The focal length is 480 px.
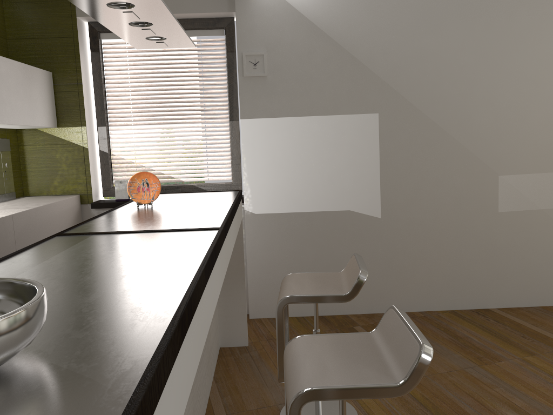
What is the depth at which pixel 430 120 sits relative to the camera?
12.5 feet

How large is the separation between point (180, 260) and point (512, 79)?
3.41 metres

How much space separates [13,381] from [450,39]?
382 cm

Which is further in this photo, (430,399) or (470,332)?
(470,332)

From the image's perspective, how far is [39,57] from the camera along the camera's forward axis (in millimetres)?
3782

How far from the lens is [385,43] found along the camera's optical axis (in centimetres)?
372

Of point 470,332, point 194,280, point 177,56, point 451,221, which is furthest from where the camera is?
point 177,56

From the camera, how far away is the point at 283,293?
235 cm

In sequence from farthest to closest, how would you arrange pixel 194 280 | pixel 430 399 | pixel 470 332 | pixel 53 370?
pixel 470 332 > pixel 430 399 > pixel 194 280 > pixel 53 370

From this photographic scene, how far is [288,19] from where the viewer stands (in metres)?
3.68

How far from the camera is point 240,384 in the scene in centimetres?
292

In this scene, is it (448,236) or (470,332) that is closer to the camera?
(470,332)

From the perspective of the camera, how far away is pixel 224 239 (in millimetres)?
1885

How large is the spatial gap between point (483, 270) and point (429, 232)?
57 cm

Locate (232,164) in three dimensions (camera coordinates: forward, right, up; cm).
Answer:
(409, -38, 37)

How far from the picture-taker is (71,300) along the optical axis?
1.07 meters

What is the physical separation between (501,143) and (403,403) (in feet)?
7.51

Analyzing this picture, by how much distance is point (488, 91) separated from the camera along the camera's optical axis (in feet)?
12.4

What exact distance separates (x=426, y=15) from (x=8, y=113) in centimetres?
309

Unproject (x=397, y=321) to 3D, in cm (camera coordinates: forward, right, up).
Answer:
(165, 42, -39)

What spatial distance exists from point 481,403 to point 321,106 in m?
2.33

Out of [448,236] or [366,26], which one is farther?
[448,236]

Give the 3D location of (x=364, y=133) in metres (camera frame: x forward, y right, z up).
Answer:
(3.81, 0.70, 0.59)
